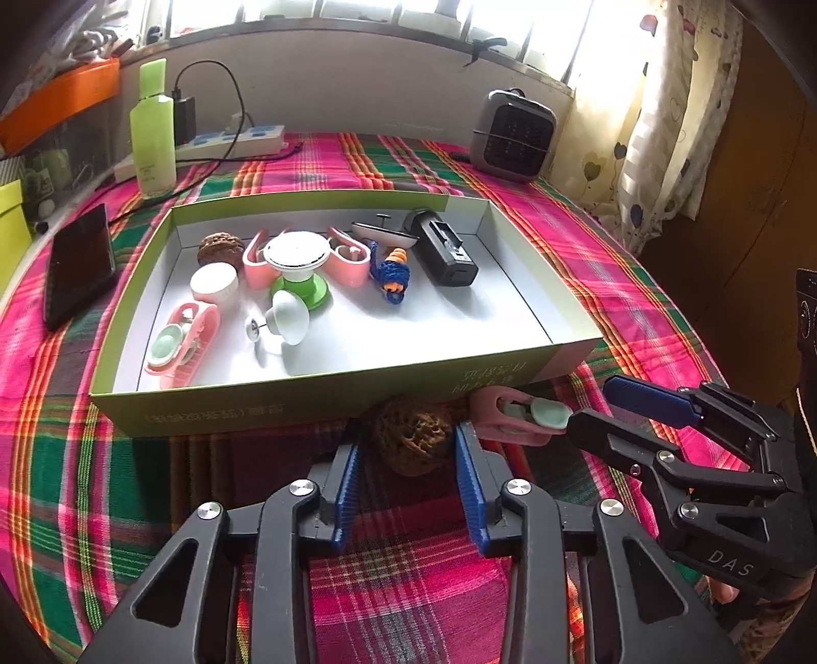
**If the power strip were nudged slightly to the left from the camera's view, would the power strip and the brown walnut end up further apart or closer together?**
further apart

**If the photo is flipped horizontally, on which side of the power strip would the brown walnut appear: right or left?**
left

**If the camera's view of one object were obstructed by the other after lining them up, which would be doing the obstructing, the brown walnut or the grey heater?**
the brown walnut

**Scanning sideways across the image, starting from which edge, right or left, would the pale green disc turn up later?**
left

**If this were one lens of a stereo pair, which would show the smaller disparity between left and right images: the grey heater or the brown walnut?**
the grey heater

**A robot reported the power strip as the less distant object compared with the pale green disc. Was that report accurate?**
no

